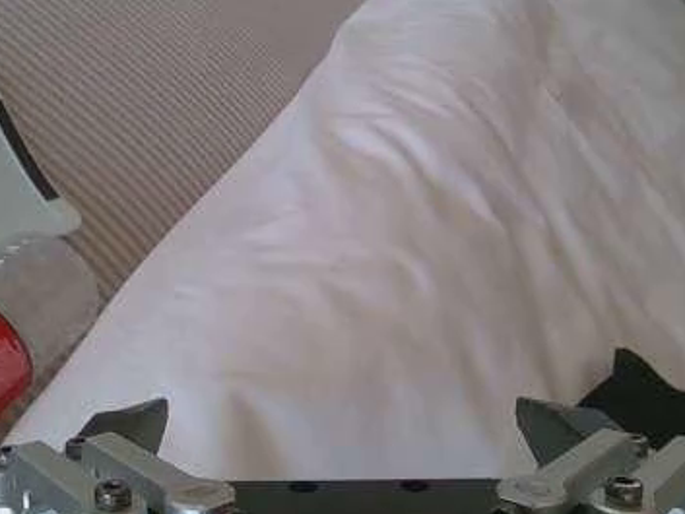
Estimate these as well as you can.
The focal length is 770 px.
The surface at (470, 24) is at a depth of 63.7 cm.
Of the surface at (495, 28) and the surface at (262, 251), the lower depth value goes to the surface at (262, 251).
distance from the surface at (375, 266) to the surface at (241, 4) is roughly 52.0 cm
The range from the camera to the surface at (521, 231) is 44.4 cm.
The surface at (375, 266) sits 33.9 cm from the camera.
Measured from the camera, the closer of the surface at (565, 88) and the surface at (241, 4) is the surface at (565, 88).
